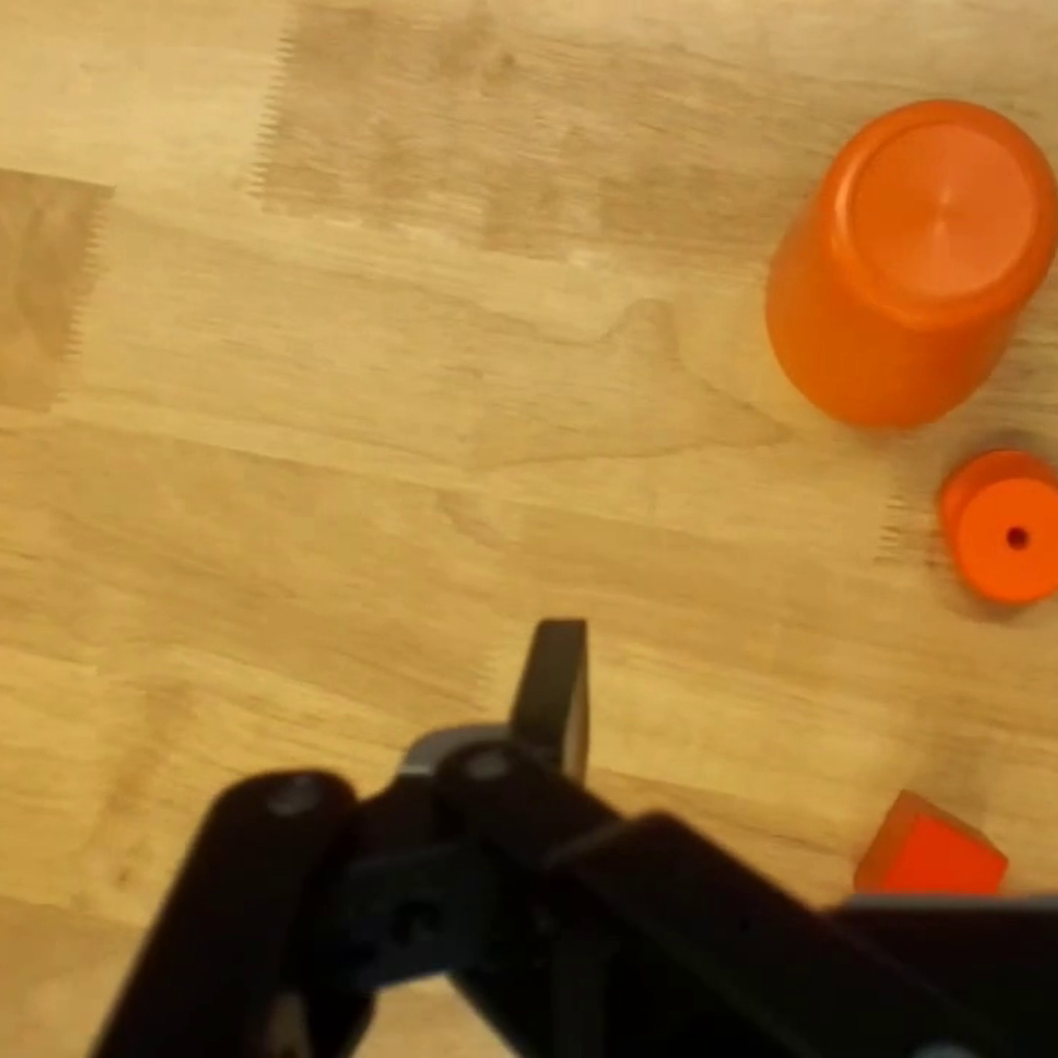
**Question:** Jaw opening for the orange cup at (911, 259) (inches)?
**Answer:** Approx. 2.2 inches

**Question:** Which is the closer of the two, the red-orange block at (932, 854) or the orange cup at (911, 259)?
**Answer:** The orange cup

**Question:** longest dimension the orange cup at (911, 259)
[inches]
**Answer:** Approx. 3.8 inches

